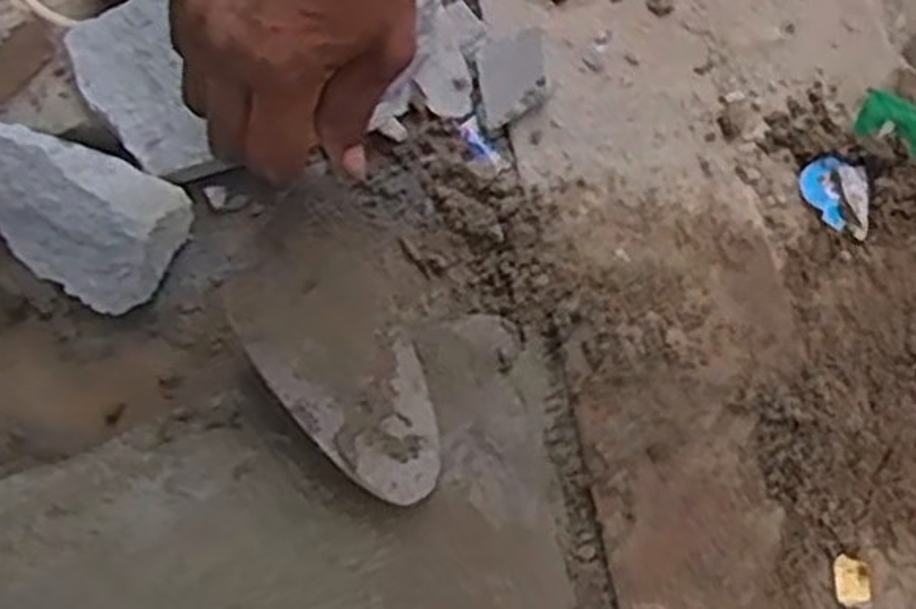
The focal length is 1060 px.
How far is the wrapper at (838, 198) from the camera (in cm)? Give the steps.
Endpoints: (835, 156), (836, 231)
Actual size ≈ 4.1 cm
Size in the image = √((836 − 835)² + (231 − 156)²) = 75 px
Depth = focal length × actual size ÷ size in the image = 1060 × 4.1 ÷ 75 = 57.9 cm
